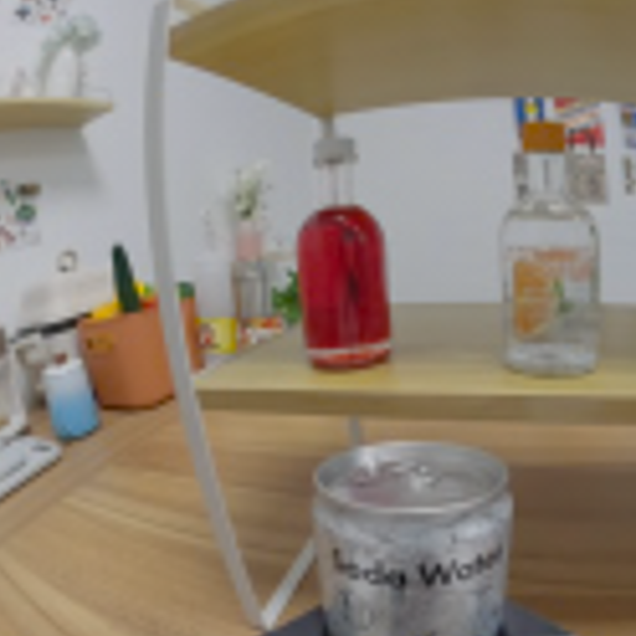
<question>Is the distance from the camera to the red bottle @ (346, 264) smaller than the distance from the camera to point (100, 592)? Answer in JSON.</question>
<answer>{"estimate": true}</answer>
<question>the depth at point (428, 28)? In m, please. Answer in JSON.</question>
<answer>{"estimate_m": 0.175}</answer>
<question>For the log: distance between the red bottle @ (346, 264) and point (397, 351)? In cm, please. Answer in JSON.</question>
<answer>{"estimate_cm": 5.7}</answer>
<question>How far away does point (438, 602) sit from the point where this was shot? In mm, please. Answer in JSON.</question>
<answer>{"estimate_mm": 78}</answer>
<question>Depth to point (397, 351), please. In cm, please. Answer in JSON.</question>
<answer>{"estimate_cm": 21.2}</answer>
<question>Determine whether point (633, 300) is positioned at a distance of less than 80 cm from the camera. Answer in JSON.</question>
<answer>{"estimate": false}</answer>
